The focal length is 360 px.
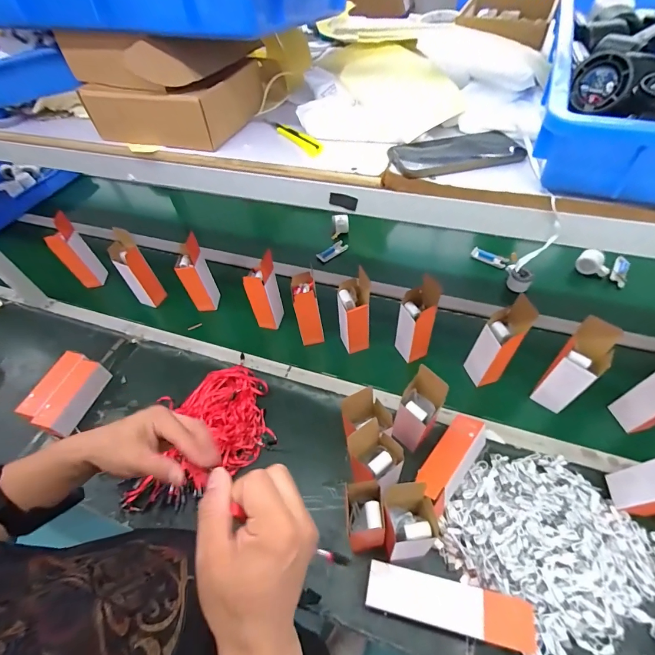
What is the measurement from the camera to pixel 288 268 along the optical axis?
3.878ft

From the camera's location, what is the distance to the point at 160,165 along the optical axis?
1.809 feet

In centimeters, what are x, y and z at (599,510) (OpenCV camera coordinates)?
(50.0, 33.7, 65.9)

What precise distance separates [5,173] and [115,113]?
1526mm

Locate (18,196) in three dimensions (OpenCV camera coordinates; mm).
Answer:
(-1329, -564, 1542)

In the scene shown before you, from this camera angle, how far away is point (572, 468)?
28.23 inches

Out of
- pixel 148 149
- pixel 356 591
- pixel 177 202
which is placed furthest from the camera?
pixel 177 202

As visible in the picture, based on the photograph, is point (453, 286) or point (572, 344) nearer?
point (572, 344)

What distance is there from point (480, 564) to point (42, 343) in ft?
3.918

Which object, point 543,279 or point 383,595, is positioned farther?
point 543,279

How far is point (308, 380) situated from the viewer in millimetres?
927

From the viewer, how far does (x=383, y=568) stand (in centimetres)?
59.9

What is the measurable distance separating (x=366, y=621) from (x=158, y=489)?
46.8 cm

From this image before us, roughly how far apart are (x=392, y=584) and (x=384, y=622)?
78 mm

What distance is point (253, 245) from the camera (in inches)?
61.36

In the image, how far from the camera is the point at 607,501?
677 mm

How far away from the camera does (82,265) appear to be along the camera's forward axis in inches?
43.72

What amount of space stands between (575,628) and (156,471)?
677mm

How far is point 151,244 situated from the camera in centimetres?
127.8

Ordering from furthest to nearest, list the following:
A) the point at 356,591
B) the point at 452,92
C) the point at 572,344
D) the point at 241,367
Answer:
the point at 241,367
the point at 572,344
the point at 356,591
the point at 452,92

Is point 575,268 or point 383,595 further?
point 575,268

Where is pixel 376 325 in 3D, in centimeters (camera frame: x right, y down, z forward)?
(14.0, -0.6, 102.2)

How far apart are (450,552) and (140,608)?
1.778 ft
